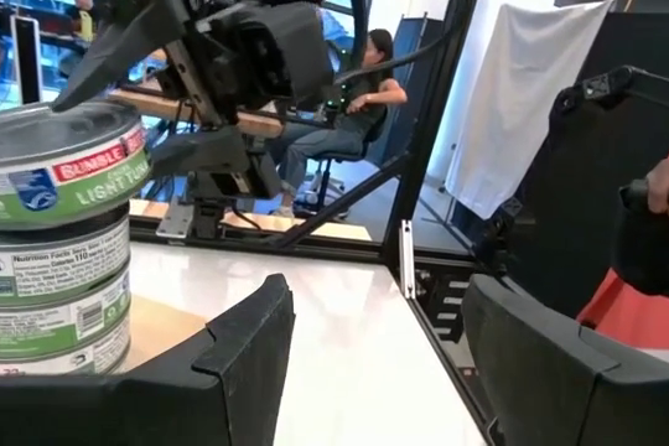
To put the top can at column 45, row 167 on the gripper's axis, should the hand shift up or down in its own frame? It's up.
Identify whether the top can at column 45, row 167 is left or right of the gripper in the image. Left.
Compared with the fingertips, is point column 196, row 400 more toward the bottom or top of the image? Point column 196, row 400 is nearer the bottom of the image than the fingertips.
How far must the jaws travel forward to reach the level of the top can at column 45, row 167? 7.0 centimetres from the fingertips.
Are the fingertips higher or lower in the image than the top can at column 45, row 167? In the image, the fingertips appear lower than the top can at column 45, row 167.
